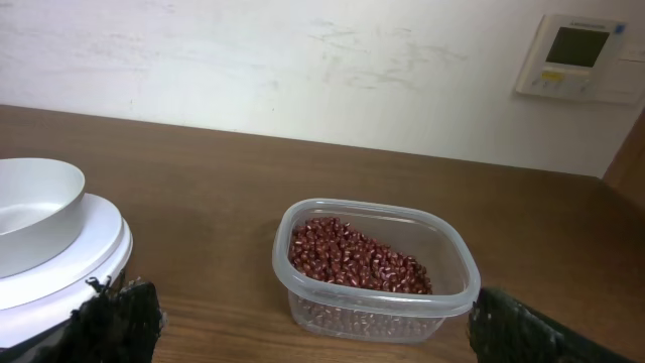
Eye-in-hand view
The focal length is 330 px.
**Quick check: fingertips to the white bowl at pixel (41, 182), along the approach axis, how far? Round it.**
About 20 cm along the axis.

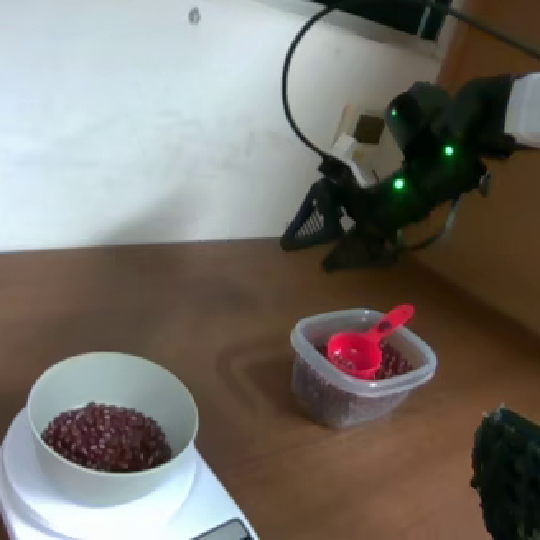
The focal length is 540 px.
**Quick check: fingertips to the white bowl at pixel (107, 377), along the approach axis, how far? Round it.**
About 27 cm along the axis.

